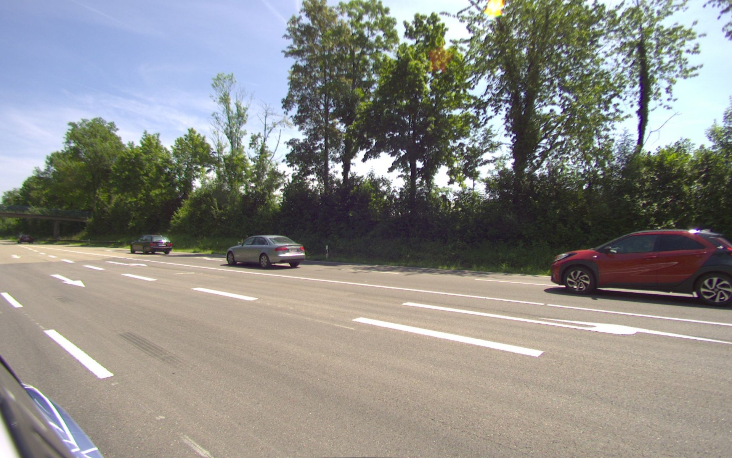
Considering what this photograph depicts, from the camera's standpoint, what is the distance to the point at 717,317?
646 cm

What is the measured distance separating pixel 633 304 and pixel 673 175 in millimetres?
13231

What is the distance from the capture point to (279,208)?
34178mm

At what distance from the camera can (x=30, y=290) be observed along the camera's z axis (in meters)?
11.0

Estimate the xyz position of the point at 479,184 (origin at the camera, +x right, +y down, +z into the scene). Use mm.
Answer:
(7640, -2665, 24428)

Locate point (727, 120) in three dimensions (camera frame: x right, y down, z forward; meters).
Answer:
(16.57, -4.71, 17.19)

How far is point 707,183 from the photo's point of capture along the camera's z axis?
16.7 meters

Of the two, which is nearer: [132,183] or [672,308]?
[672,308]

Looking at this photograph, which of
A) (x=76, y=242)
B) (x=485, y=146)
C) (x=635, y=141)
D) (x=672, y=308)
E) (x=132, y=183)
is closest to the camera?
(x=672, y=308)

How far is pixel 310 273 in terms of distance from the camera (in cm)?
1510

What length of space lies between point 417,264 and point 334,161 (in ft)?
36.6

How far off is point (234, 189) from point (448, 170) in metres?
24.9

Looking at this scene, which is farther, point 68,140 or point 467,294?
point 68,140

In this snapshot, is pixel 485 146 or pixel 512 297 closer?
pixel 512 297

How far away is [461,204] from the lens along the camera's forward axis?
24.1 m

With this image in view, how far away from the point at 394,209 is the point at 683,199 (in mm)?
15913

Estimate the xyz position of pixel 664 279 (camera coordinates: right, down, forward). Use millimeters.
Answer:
(6349, 1043, 7942)

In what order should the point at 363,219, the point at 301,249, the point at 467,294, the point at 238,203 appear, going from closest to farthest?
1. the point at 467,294
2. the point at 301,249
3. the point at 363,219
4. the point at 238,203

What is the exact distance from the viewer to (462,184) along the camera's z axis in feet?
96.5

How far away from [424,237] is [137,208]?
148ft

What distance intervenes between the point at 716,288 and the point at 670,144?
13.9 m

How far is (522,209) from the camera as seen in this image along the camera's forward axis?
19738mm

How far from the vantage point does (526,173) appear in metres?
20.9
